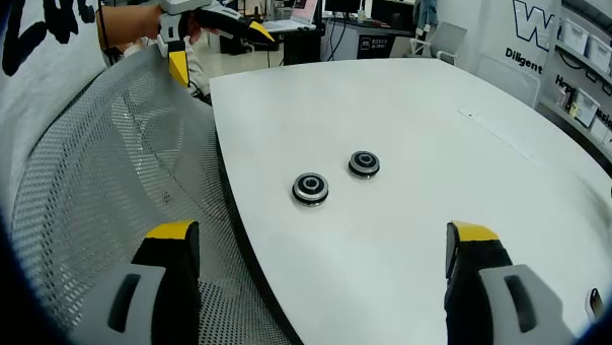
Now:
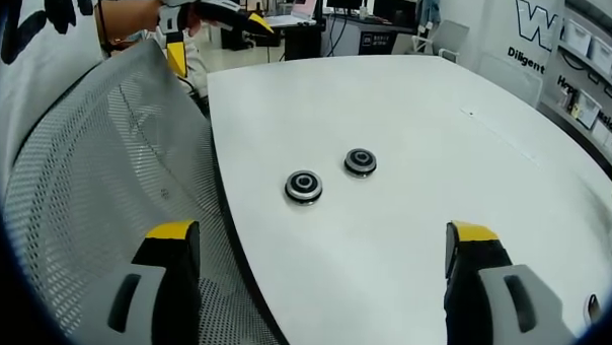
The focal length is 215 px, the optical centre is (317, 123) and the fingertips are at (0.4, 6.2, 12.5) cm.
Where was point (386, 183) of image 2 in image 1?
[389, 184]
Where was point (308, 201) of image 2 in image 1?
[315, 203]
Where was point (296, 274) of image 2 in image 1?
[305, 273]
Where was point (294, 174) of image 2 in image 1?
[301, 176]
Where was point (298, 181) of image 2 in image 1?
[305, 182]
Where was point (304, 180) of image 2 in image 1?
[311, 181]
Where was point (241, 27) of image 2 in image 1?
[241, 35]
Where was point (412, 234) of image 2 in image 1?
[415, 234]
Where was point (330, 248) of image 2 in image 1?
[337, 247]
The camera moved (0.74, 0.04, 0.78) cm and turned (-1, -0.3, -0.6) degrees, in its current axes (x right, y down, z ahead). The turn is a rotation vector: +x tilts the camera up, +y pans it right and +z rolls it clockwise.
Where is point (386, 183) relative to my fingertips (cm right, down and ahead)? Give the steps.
Same point in image 1: (389, 184)
Lens distortion: small
Corrected for the turn = (389, 184) rotated by (1, 0.3, 0.6) degrees = (389, 181)
Shift in x = 389 − 386 = 3 px, too small to triangulate
Depth by eye ≈ 27.1 cm
Right of the camera ≈ 9.4 cm
Down from the camera ≈ 8.0 cm
From the fingertips = (right, down, depth) − fingertips = (9.4, 8.0, 27.1) − (0.4, 6.2, 12.5) = (9.0, 1.8, 14.6) cm
Between the fingers? no
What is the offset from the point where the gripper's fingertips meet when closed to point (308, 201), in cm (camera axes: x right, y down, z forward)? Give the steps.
Same point in image 1: (315, 203)
Lens distortion: small
Corrected for the turn = (315, 203) rotated by (1, 0.3, 0.6) degrees = (315, 199)
Shift in x = 315 − 308 = 7 px, too small to triangulate
Depth by eye ≈ 23.2 cm
Right of the camera ≈ -1.0 cm
Down from the camera ≈ 8.8 cm
From the fingertips = (right, down, depth) − fingertips = (-1.0, 8.8, 23.2) − (0.4, 6.2, 12.5) = (-1.4, 2.6, 10.7) cm
Between the fingers? no
